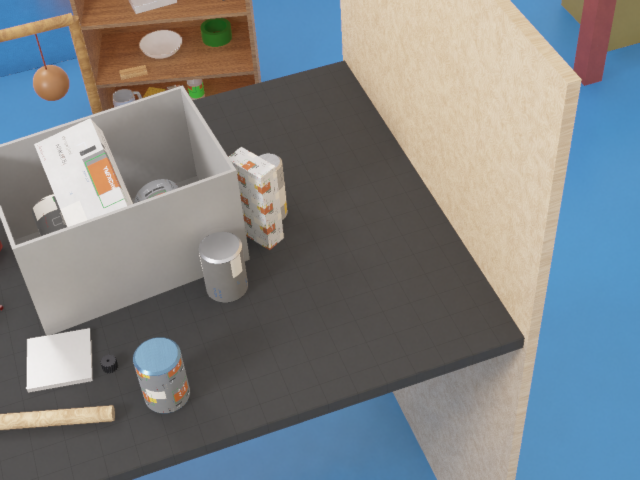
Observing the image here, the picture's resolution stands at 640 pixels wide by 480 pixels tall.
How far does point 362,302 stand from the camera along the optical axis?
5.854ft

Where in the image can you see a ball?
[51,83]

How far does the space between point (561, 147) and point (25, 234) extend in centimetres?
103.7

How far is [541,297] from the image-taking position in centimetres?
163.2

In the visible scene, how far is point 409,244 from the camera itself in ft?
6.147

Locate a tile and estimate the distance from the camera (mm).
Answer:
[59,360], 1719 mm

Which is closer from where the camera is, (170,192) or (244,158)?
(170,192)

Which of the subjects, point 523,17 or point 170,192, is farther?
point 170,192

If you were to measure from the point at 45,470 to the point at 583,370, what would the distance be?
1.628 m

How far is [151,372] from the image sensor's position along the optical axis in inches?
61.71

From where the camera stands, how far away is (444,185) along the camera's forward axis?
6.163 feet

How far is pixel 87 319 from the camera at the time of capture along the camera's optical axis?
70.25 inches

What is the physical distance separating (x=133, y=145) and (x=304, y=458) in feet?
3.482

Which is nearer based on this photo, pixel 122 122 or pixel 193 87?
pixel 122 122

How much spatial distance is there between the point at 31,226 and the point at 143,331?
340 mm

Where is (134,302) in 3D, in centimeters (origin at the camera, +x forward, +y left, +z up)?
(180.8, 32.6, -11.0)

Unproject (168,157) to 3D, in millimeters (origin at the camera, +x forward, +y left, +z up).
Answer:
(1964, 289, 158)

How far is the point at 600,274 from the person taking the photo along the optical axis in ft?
9.798

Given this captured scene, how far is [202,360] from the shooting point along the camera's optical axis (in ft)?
5.628
